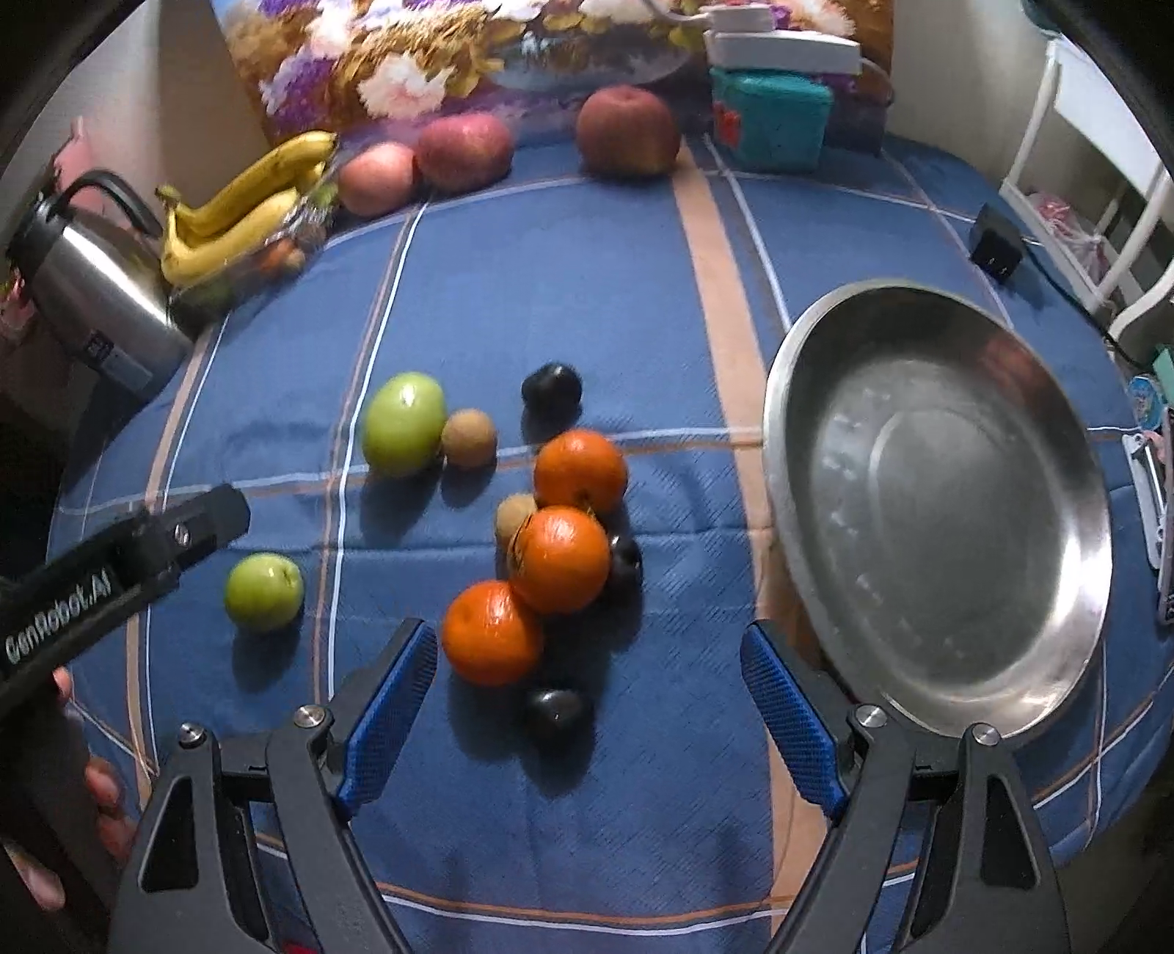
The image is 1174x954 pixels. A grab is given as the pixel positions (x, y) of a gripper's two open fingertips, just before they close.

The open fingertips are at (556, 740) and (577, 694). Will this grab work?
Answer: No

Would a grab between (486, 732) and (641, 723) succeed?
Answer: Yes

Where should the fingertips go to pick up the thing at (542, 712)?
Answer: [[545, 765], [588, 667]]

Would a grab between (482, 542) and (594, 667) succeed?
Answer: Yes

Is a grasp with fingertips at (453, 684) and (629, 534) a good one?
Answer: Yes

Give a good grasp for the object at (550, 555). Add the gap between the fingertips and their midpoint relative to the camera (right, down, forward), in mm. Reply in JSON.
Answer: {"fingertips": [[492, 551], [579, 663]], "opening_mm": 55, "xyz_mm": [-19, 38, 165]}

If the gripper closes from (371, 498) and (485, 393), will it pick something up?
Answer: Yes

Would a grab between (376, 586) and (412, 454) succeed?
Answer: No

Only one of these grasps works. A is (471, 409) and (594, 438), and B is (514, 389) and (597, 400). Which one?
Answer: B

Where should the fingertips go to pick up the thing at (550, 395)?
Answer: [[496, 383], [618, 412]]

